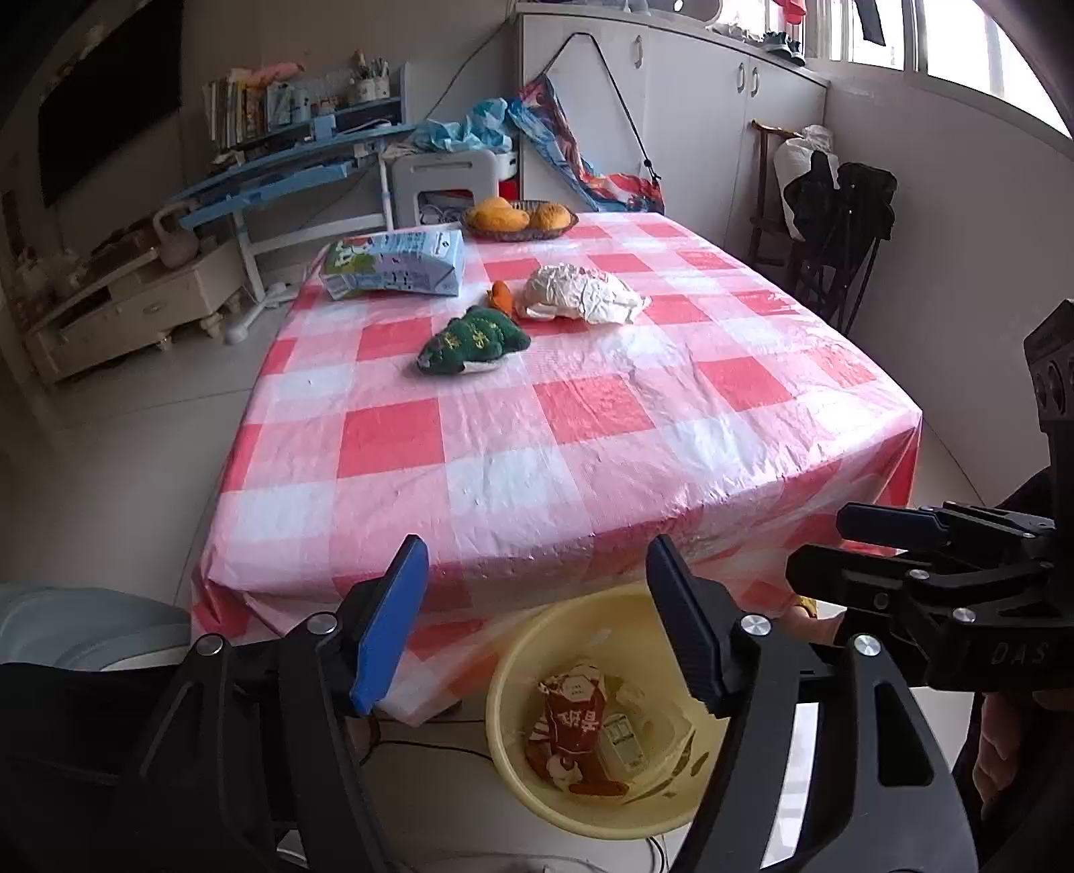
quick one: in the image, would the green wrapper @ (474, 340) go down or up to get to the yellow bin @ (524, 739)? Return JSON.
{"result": "down"}
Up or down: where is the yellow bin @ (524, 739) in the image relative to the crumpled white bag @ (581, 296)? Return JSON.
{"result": "down"}
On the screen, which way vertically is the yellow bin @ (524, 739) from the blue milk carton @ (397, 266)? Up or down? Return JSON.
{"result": "down"}
